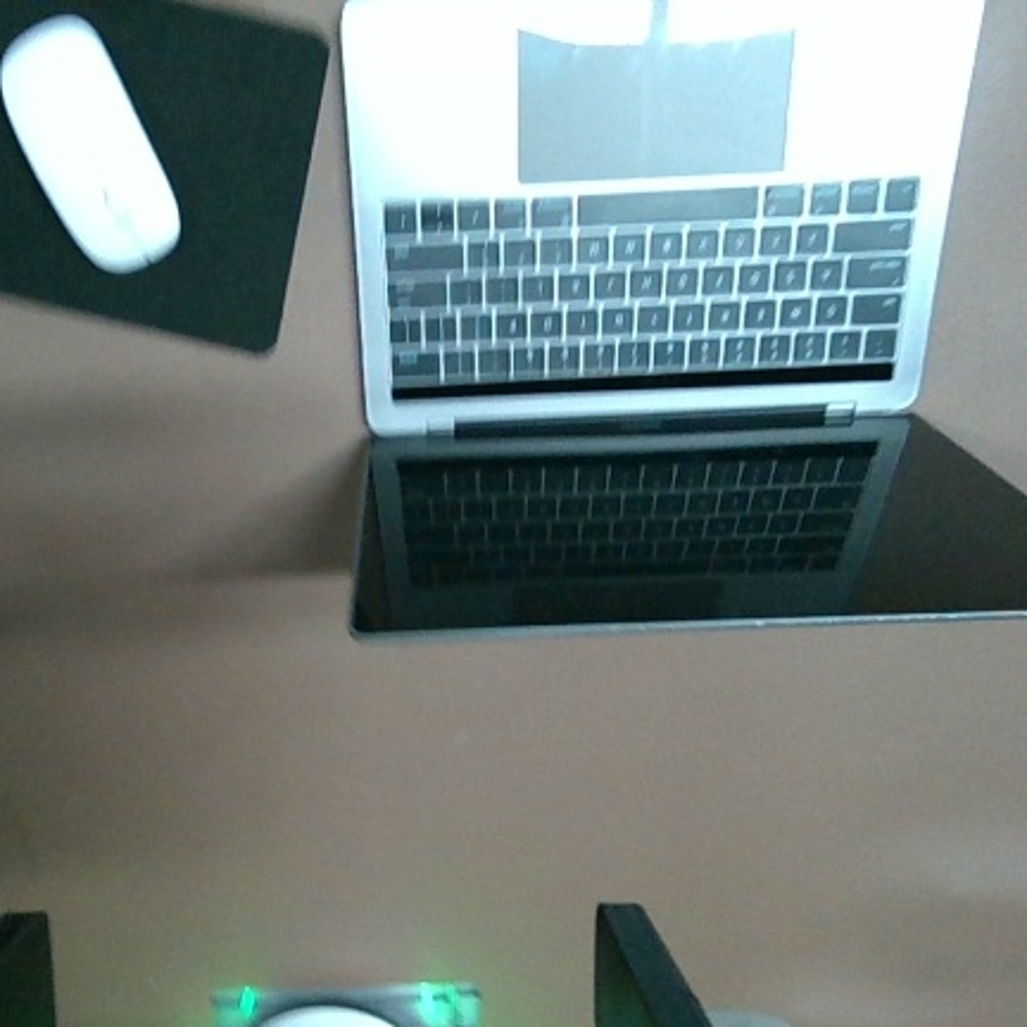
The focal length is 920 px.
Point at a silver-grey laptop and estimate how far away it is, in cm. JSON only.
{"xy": [633, 208], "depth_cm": 46.8}
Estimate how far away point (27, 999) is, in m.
0.140
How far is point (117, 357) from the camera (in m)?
0.509
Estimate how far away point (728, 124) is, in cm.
45.3
